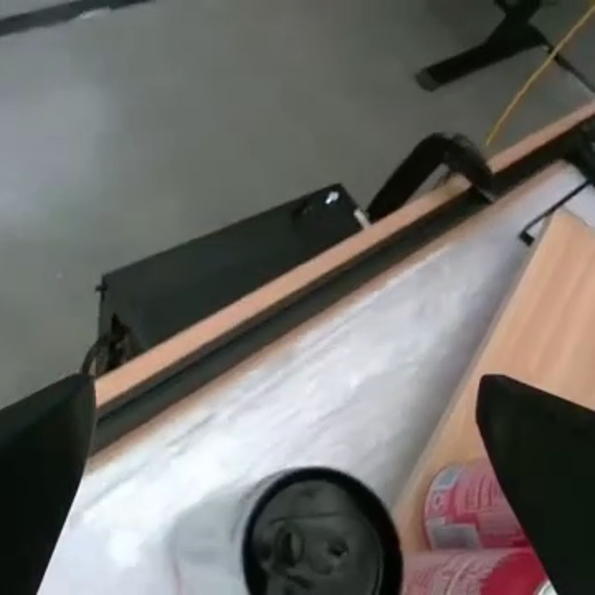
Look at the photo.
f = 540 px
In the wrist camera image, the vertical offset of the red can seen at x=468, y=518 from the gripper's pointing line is 12.4 cm down.
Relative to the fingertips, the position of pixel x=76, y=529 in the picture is lower.
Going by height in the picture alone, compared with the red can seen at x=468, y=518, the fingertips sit higher.
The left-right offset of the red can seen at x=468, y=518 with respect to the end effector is 10.0 cm to the right.
